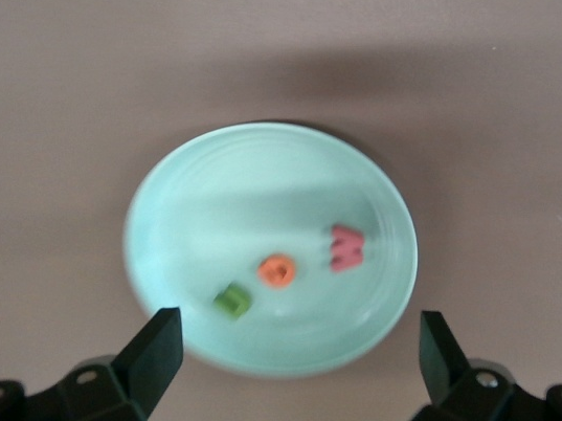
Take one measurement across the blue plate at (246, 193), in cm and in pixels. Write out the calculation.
Real span ≈ 19.8 cm
Edge pixels: (125, 249), (416, 249)
Span in pixels = 416 − 125 = 291 px
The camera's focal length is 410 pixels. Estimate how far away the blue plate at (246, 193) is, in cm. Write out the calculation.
Depth = focal length × real span / span in pixels = 410 × 19.8 / 291 = 27.9 cm
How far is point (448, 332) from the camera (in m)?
0.13
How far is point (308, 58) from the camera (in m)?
0.26
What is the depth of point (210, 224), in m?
0.29
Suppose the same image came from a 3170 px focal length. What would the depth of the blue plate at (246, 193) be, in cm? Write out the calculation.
Depth = focal length × real span / span in pixels = 3170 × 19.8 / 291 = 215.7 cm
